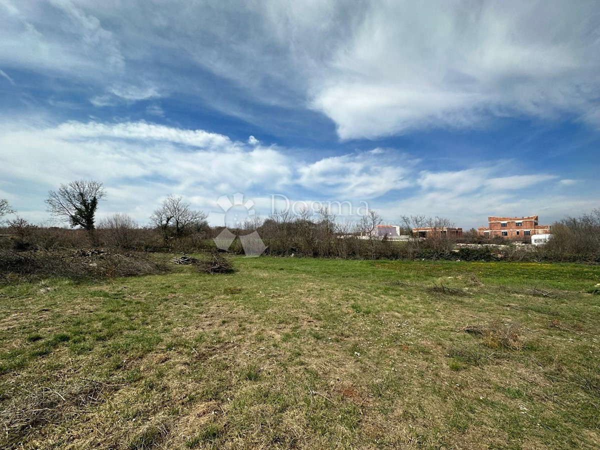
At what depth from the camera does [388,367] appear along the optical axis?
415 cm

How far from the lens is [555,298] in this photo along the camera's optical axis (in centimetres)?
933

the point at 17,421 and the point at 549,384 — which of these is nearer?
the point at 17,421

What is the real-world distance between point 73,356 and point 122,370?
3.38 ft

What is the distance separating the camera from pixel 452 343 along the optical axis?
201 inches

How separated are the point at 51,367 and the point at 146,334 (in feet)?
4.95

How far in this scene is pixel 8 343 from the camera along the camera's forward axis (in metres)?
4.22

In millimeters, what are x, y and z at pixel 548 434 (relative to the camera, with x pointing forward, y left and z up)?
(2762, -2761, -2327)

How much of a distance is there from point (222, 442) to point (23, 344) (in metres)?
4.26

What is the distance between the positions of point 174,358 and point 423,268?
17.7m

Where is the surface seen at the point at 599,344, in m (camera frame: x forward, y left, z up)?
(5.16, -6.22, -2.48)

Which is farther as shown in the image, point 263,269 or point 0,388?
point 263,269

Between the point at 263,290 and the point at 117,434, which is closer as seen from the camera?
the point at 117,434

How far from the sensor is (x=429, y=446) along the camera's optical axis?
8.40ft

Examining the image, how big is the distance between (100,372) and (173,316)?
279 centimetres

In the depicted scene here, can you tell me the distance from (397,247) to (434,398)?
23177 millimetres

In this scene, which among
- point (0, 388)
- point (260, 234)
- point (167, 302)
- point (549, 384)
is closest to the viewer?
point (0, 388)

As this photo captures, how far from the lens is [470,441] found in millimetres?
2646

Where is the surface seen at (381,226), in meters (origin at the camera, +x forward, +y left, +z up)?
(27.41, -8.97, -0.14)

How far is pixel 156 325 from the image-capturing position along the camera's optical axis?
5598 millimetres

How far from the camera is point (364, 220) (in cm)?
2681

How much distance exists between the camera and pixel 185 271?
14.2 metres

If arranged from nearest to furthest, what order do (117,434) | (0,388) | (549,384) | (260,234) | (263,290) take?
1. (117,434)
2. (0,388)
3. (549,384)
4. (263,290)
5. (260,234)
